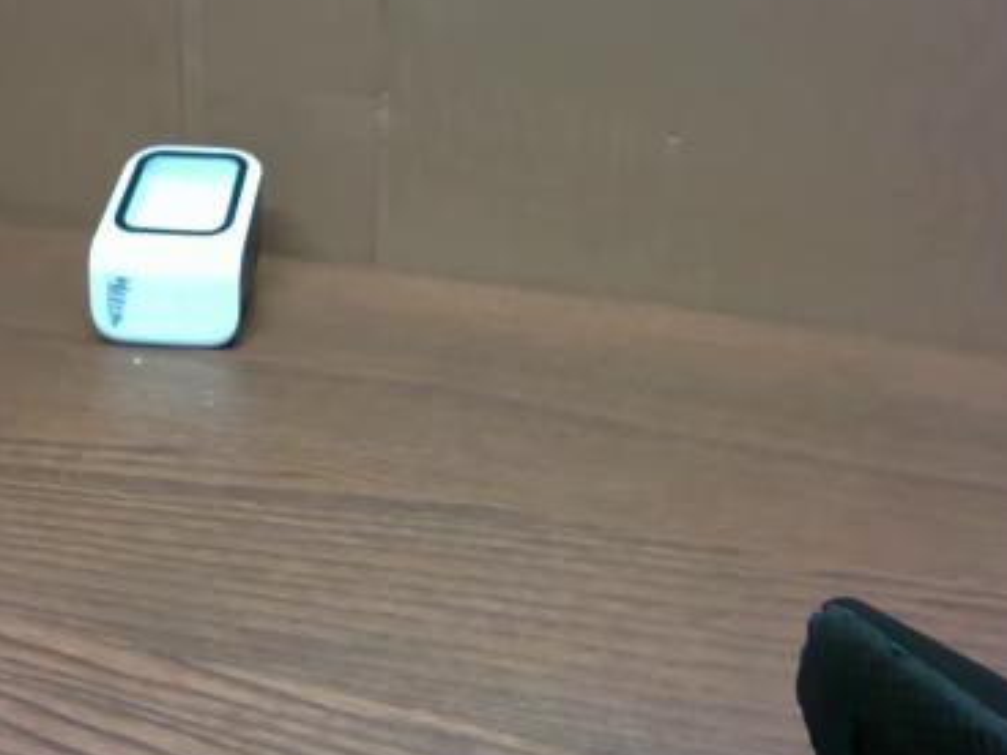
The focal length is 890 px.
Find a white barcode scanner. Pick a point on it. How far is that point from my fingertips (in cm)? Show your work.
Where the fingertips would meet: pixel (378, 639), depth ≈ 9.5 cm
White barcode scanner: pixel (179, 233), depth ≈ 52.8 cm
Forward = object depth − fingertip depth = 52.8 − 9.5 = 43.3 cm
Right of the fingertips ≈ -11.9 cm
Down from the fingertips ≈ -8.2 cm
Straight-line distance = √(forward² + right² + down²) = √(43.3² + (-11.9)² + (-8.2)²) = 45.6 cm
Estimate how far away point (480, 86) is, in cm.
59.2
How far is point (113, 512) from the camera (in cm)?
39.5
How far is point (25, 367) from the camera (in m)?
0.508
